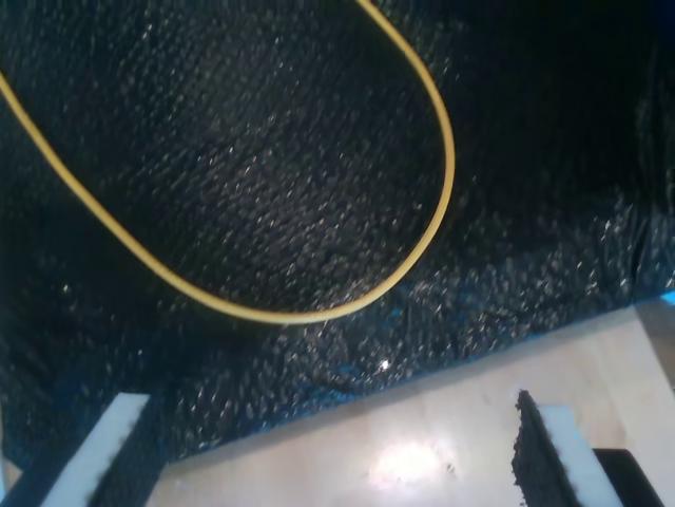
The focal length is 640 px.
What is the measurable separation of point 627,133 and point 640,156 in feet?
0.07

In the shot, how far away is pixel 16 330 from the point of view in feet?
1.37

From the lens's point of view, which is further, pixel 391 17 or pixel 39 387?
pixel 391 17

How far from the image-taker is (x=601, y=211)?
44.4 cm

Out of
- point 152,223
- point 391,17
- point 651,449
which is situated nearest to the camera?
point 651,449

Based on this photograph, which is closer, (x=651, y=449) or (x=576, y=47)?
(x=651, y=449)

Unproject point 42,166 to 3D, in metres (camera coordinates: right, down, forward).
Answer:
(-0.214, -0.060, 0.458)

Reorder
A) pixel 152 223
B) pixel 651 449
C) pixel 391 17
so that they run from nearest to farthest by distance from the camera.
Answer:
pixel 651 449 < pixel 152 223 < pixel 391 17

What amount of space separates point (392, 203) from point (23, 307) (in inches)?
10.02

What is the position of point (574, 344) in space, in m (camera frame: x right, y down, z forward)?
(0.148, 0.061, 0.418)

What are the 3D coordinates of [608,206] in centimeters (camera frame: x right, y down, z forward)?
(18.1, -3.1, 44.5)

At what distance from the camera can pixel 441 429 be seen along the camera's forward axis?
1.315 feet

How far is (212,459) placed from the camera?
0.40 metres

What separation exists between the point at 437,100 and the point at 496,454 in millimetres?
248

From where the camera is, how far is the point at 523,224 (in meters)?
0.44

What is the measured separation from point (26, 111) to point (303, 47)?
0.681ft

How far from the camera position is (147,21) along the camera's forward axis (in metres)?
0.50

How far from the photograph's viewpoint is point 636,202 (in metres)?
0.45

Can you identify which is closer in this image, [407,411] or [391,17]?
[407,411]

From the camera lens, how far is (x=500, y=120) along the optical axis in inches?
18.37

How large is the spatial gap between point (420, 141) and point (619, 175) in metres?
0.14

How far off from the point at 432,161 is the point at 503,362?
14.8cm

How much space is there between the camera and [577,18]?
19.49 inches
